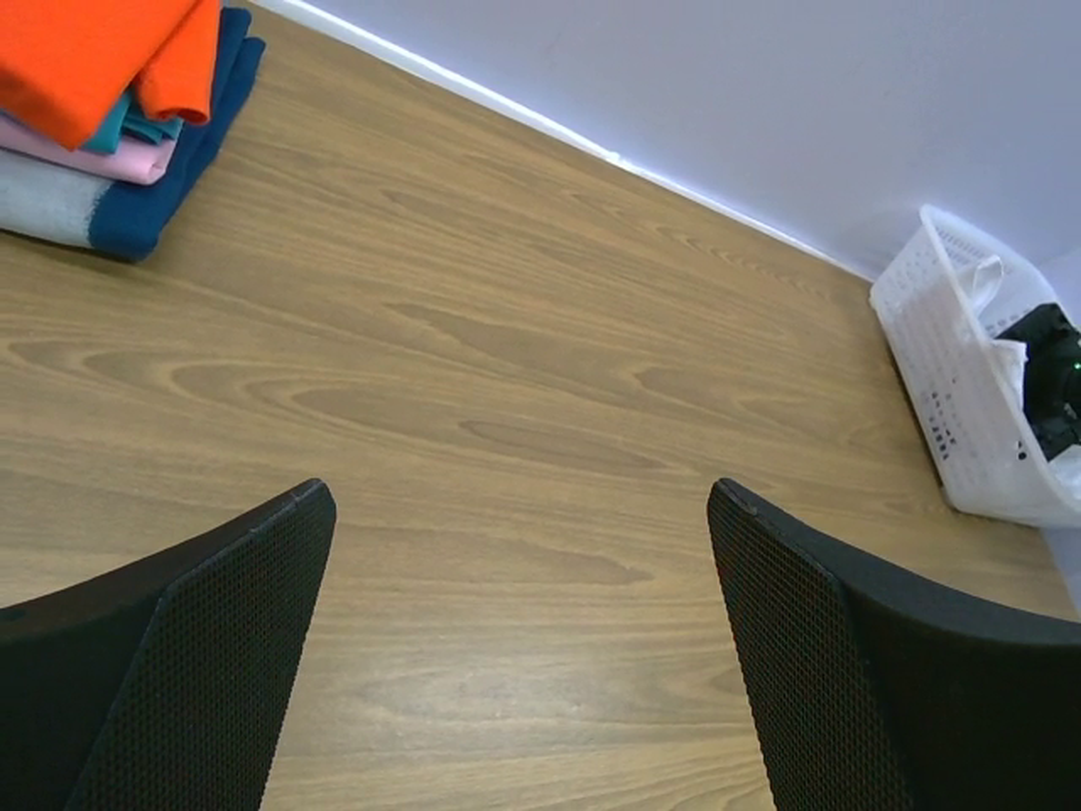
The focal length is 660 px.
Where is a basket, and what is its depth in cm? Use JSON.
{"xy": [955, 288], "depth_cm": 62.4}
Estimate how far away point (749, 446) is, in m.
0.521
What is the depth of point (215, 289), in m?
0.350
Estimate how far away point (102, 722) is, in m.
0.074
